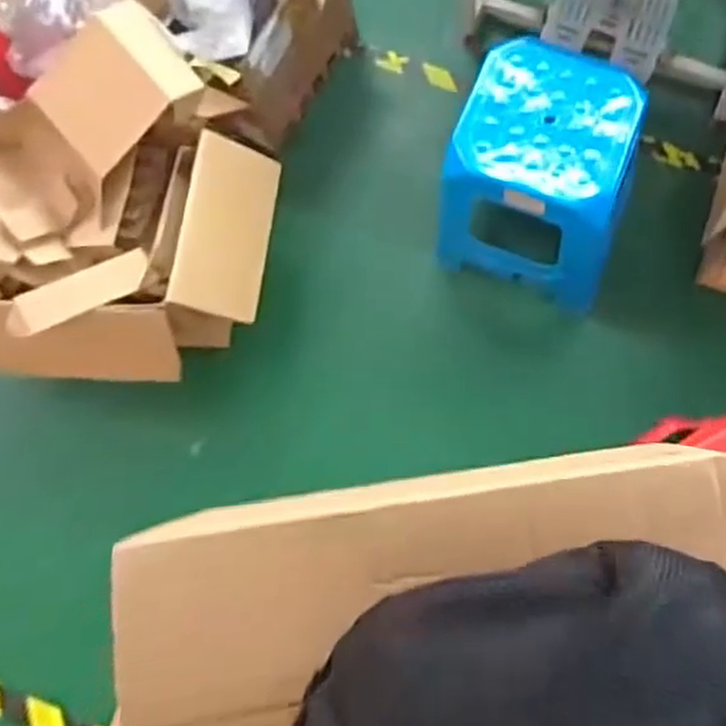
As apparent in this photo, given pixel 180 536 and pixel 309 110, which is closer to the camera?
pixel 180 536

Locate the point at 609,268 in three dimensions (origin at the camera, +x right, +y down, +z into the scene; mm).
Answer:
(577, -221, 1685)

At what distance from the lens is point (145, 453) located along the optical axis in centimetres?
164.9

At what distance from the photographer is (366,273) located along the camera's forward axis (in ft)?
5.839

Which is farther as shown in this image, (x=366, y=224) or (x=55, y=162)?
(x=366, y=224)

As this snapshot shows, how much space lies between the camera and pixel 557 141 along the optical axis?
46.31 inches

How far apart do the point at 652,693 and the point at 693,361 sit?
1378 millimetres

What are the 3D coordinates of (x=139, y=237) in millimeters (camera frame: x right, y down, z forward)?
(-407, -245, 1488)

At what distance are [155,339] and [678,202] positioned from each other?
1111 mm

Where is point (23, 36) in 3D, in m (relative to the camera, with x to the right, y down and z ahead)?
(-0.662, -0.655, 1.553)

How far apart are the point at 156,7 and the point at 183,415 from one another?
877 mm

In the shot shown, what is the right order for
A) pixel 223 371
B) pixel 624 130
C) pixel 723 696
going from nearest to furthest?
pixel 723 696, pixel 624 130, pixel 223 371

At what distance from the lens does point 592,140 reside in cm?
115.9

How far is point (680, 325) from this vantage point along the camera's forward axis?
1.649 metres

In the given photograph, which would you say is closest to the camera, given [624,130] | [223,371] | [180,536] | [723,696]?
[723,696]

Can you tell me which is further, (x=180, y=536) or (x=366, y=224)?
(x=366, y=224)

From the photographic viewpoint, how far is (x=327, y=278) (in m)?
1.758

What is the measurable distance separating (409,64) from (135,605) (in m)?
1.489

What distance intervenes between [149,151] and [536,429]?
1044 mm

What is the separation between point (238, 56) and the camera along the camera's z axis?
4.586 ft

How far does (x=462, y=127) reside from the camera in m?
1.207

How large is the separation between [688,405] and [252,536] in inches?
54.80

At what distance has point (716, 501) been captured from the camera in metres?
0.483
